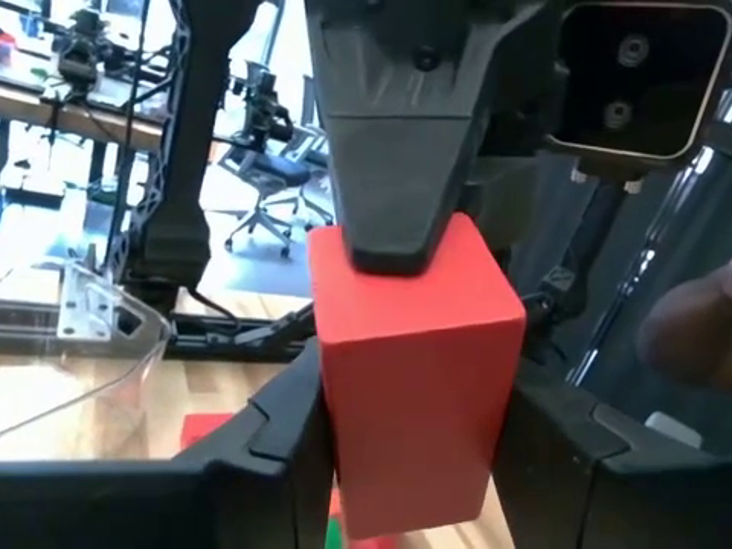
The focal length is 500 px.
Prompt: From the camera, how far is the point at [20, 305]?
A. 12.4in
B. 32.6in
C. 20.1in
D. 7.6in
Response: C.

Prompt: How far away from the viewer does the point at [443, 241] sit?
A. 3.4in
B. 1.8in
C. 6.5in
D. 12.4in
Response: A.

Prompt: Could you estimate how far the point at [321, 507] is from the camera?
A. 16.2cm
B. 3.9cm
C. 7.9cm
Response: C.

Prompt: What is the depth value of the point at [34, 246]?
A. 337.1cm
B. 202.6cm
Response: B.

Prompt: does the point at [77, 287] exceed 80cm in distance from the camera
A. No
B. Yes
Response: A.

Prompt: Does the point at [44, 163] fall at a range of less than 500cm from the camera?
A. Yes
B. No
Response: A.

